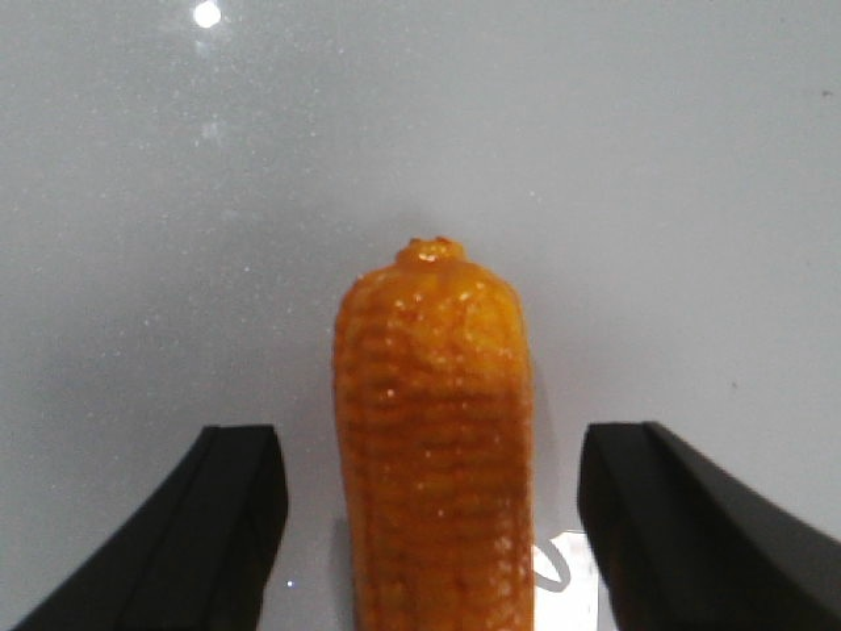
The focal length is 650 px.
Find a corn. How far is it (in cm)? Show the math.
Pixel: (430, 351)
Opposite edges: (338, 435), (531, 434)
Apparent span = √((531 − 338)² + (435 − 434)²) = 193 px
Physical span ≈ 3.9 cm
Distance from the camera = focal length × physical span / apparent span = 650 × 3.9 / 193 = 13.1 cm
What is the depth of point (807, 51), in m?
0.177
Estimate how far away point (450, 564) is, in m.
0.122
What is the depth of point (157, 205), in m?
0.167
